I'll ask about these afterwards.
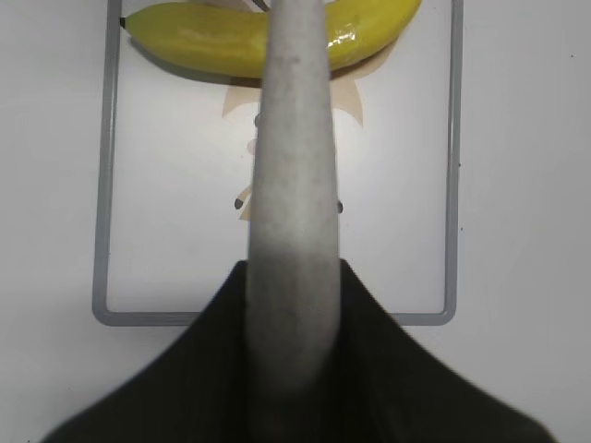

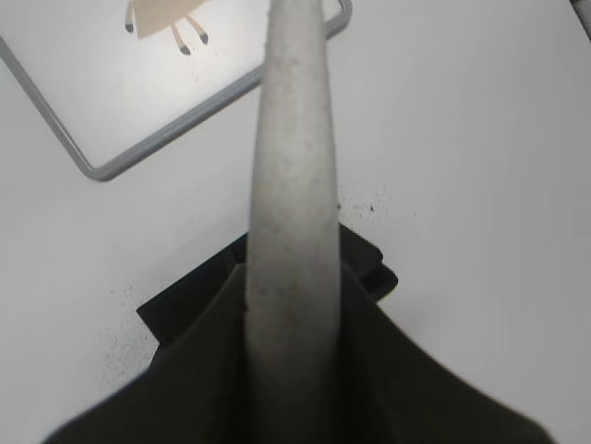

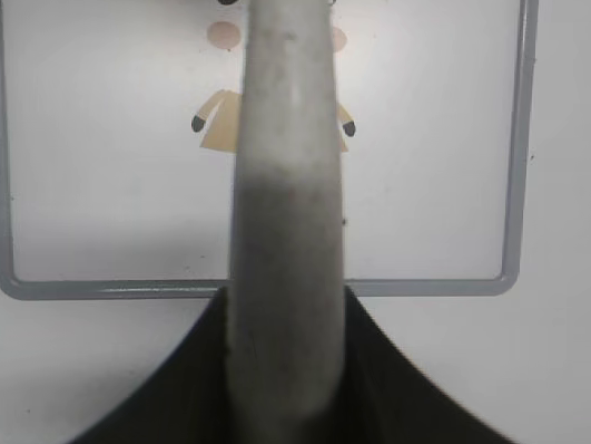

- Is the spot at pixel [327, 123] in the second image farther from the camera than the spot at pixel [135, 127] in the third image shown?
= no
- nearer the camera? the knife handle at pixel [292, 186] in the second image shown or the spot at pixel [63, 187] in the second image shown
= knife handle at pixel [292, 186] in the second image shown
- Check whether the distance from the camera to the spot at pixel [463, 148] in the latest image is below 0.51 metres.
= yes
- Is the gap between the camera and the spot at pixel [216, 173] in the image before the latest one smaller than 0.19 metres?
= no
